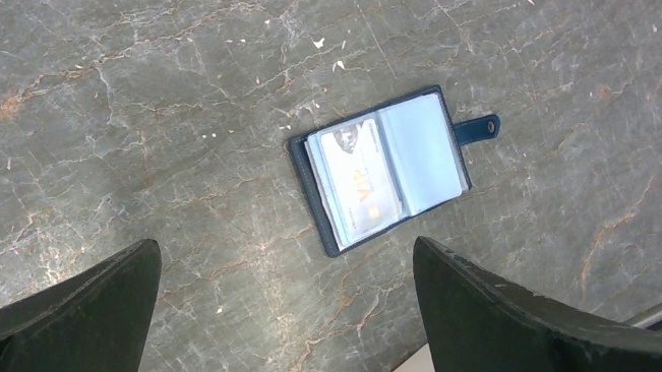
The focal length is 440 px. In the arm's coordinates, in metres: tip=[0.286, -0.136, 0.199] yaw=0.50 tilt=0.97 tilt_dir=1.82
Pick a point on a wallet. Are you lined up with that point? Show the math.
Wallet: at (380, 166)
Where the gripper would land if lowered vertically: (199, 228)
Gap right in the image: about 0.149 m
Gap up in the image: about 0.050 m
Image right, in the arm's axes = (cos(yaw), sin(yaw)) = (cos(0.50), sin(0.50)) = (0.878, 0.479)
Image up, in the arm's axes = (-sin(yaw), cos(yaw)) = (-0.479, 0.878)
Move = gap right * image right + gap up * image up = 0.149 * (0.878, 0.479) + 0.050 * (-0.479, 0.878) = (0.107, 0.115) m
Goal = tip + move = (0.286, -0.136) + (0.107, 0.115) = (0.393, -0.021) m
Distance to move = sqrt(0.107^2 + 0.115^2) = 0.157 m
Lined up (within 0.02 m)? 0.157 >= 0.02, so no
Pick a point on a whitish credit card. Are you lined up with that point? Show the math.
Whitish credit card: at (354, 155)
Where the gripper would land if lowered vertically: (199, 228)
Gap right in the image: about 0.123 m
Gap up in the image: about 0.058 m
Image right, in the arm's axes = (cos(yaw), sin(yaw)) = (cos(0.50), sin(0.50)) = (0.878, 0.479)
Image up, in the arm's axes = (-sin(yaw), cos(yaw)) = (-0.479, 0.878)
Move = gap right * image right + gap up * image up = 0.123 * (0.878, 0.479) + 0.058 * (-0.479, 0.878) = (0.080, 0.110) m
Goal = tip + move = (0.286, -0.136) + (0.080, 0.110) = (0.366, -0.026) m
Distance to move = sqrt(0.080^2 + 0.110^2) = 0.136 m
Lined up (within 0.02 m)? 0.136 >= 0.02, so no
